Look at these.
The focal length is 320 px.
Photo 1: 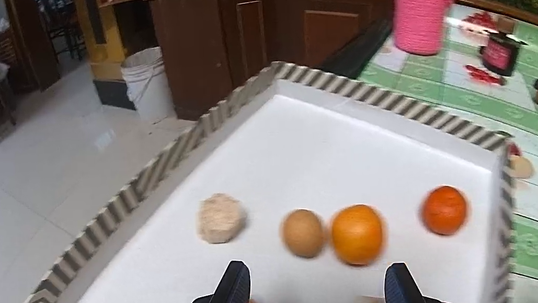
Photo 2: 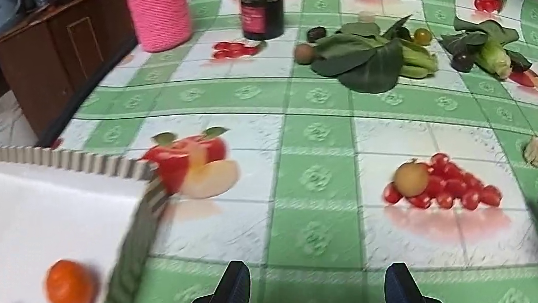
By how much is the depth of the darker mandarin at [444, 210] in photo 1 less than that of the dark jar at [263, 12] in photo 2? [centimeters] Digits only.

15.0

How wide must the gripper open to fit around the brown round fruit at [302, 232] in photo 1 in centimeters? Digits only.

2.6

